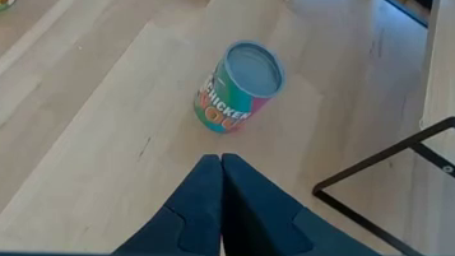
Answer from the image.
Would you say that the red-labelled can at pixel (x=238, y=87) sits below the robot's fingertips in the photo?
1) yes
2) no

2)

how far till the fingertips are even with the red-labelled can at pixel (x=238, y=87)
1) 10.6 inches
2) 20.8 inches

1)

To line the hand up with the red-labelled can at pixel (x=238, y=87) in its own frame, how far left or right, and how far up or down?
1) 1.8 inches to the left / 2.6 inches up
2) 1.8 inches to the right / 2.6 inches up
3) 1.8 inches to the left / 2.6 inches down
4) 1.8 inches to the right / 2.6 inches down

4)

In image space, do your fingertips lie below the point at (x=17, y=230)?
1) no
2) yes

1)

